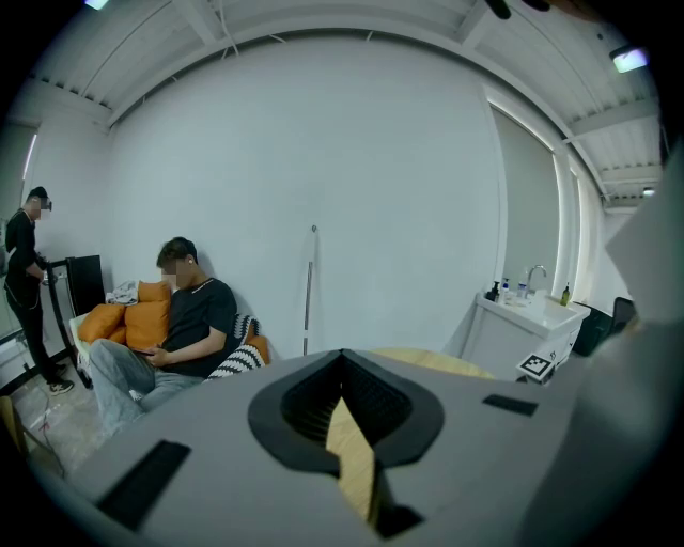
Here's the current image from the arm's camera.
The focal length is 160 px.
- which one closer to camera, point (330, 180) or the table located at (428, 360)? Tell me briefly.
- Closer: the table located at (428, 360)
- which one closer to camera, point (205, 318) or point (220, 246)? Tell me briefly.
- Closer: point (205, 318)
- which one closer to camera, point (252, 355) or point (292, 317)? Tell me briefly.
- Closer: point (252, 355)
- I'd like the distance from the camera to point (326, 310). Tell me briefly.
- Maybe 84.0 centimeters.
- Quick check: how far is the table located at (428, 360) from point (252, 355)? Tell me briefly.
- roughly 75.5 centimeters
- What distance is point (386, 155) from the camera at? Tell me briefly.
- Estimated at 70.3 centimeters.
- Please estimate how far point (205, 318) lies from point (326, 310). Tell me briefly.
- 61.3 centimeters
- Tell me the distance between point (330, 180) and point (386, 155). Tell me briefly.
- The distance is about 31.8 centimeters.
